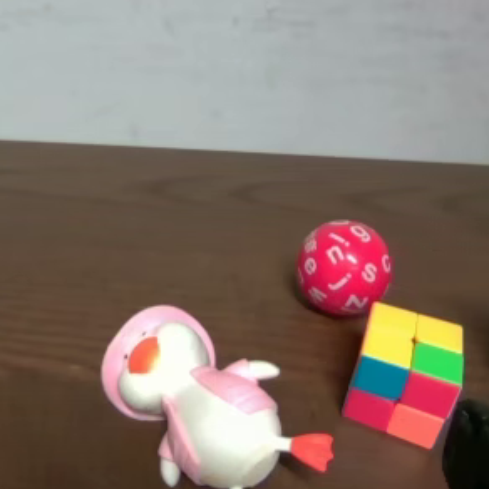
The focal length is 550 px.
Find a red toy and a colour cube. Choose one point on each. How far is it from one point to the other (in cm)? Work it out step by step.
Red toy: pixel (344, 263), depth ≈ 34.5 cm
Colour cube: pixel (406, 380), depth ≈ 27.3 cm
Offset in the image plane ≈ 5.7 cm
Depth offset = 34.5 − 27.3 = 7.2 cm
Straight-line distance = √(offset in the image plane² + depth offset²) = √(5.7² + 7.2²) = 9.2 cm
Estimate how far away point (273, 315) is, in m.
0.377
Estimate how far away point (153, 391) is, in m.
0.270
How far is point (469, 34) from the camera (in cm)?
53.5
